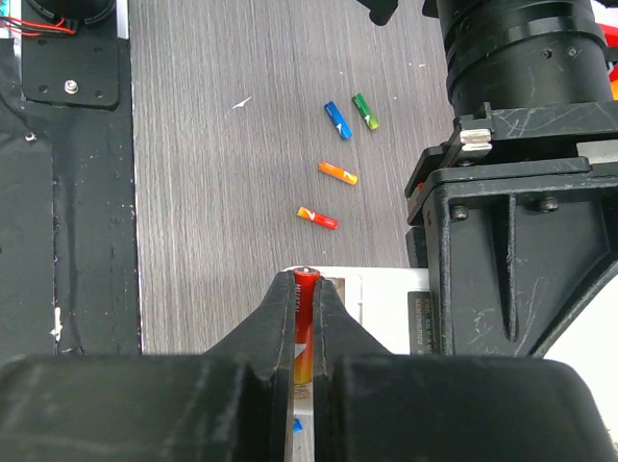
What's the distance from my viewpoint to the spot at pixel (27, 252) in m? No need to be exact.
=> 0.31m from the camera.
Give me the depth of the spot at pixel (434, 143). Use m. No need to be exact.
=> It's about 0.49m away.
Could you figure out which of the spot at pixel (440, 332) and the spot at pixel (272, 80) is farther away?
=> The spot at pixel (272, 80), I'd say.
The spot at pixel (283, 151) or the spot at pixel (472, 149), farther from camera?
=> Looks like the spot at pixel (283, 151).
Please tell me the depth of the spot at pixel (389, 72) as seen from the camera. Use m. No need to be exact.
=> 0.48m from the camera.
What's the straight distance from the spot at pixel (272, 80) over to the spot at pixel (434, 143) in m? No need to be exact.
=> Best guess: 0.21m.
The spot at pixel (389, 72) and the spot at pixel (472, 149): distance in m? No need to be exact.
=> 0.39m
